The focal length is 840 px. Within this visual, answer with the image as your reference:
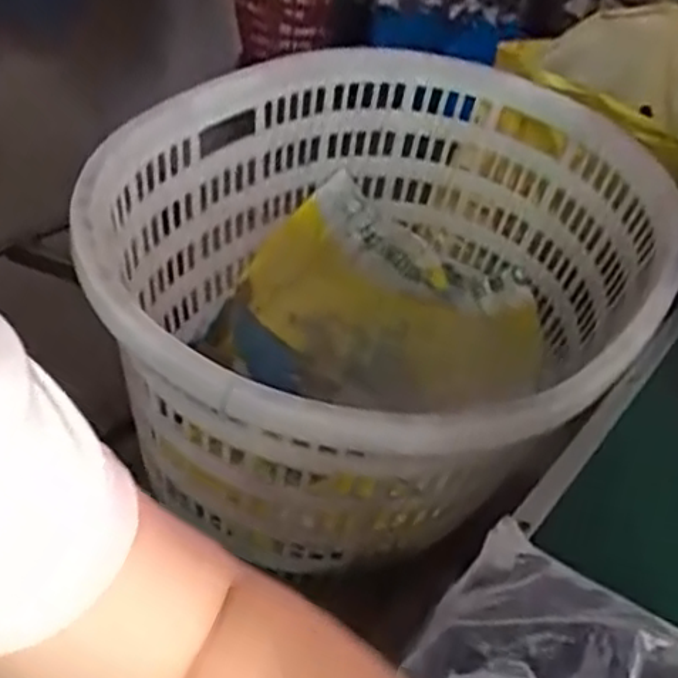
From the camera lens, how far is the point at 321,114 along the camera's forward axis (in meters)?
1.022

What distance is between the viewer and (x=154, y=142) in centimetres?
82.9

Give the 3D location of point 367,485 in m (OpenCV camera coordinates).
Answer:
(0.022, 0.112, 0.639)

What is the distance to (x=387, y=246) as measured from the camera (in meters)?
1.158

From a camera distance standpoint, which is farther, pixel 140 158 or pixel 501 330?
pixel 501 330

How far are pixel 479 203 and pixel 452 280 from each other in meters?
0.111

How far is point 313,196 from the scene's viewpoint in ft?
3.551

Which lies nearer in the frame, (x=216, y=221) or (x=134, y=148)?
(x=134, y=148)

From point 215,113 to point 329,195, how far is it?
0.240m

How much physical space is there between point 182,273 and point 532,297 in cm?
46.9

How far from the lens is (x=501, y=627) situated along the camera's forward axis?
40.2cm

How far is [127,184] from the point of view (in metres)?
0.799

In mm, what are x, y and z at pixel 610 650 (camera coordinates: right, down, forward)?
(124, 142, 375)

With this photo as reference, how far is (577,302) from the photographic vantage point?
101.6cm

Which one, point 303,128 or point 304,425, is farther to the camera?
point 303,128

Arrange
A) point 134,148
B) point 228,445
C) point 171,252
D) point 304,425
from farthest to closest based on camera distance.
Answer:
point 171,252
point 134,148
point 228,445
point 304,425

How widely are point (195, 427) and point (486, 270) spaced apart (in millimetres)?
618

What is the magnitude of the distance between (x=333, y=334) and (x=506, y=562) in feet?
2.092

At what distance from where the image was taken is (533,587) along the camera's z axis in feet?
1.441

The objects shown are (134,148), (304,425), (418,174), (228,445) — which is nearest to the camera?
(304,425)

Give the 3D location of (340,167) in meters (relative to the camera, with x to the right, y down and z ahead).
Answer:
(0.002, -0.215, 1.075)

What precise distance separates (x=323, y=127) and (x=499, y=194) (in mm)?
250

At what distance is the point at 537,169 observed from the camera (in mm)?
1103
